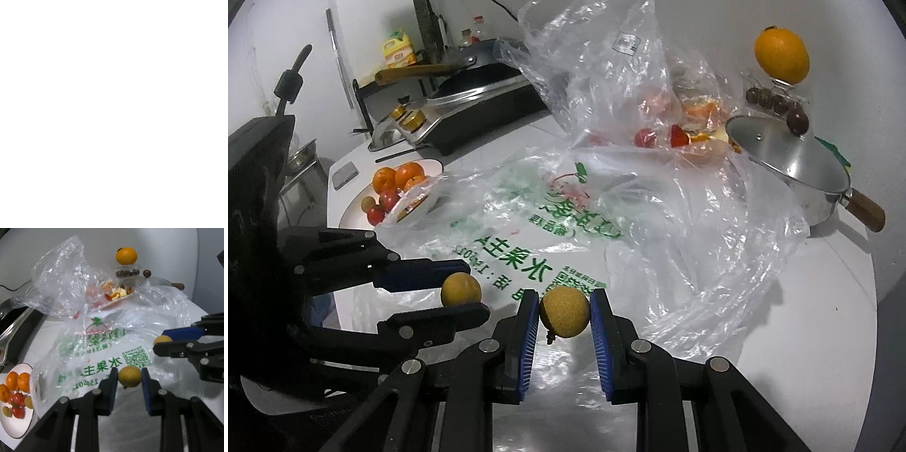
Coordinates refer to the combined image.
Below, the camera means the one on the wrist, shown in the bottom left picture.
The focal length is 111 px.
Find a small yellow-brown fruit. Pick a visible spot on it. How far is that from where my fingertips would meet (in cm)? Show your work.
Where the fingertips would meet: pixel (128, 372), depth ≈ 13.1 cm
Small yellow-brown fruit: pixel (130, 376), depth ≈ 10.6 cm
Forward = object depth − fingertip depth = 10.6 − 13.1 = -2.5 cm
Right of the fingertips ≈ 0.2 cm
Down from the fingertips ≈ -0.2 cm
Distance = √(forward² + right² + down²) = √((-2.5)² + 0.2² + (-0.2)²) = 2.5 cm
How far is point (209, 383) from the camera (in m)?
0.148
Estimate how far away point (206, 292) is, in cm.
41.3
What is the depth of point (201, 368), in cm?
6.7
